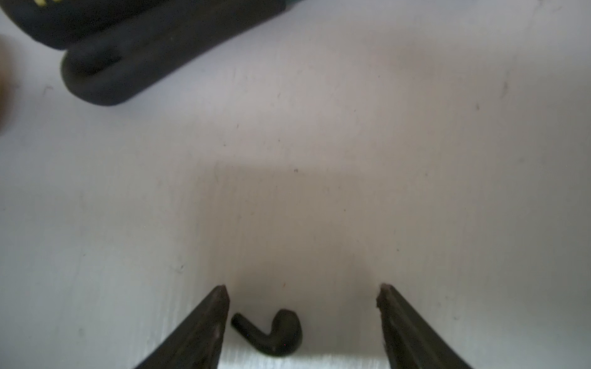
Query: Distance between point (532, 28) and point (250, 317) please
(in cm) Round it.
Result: Approximately 20 centimeters.
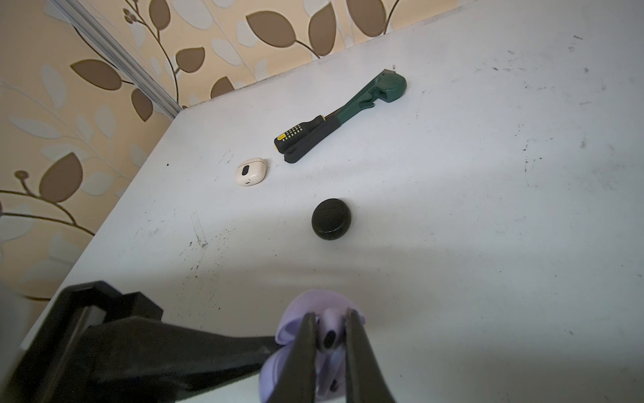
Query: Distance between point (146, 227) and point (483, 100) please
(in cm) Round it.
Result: Approximately 59 centimeters.
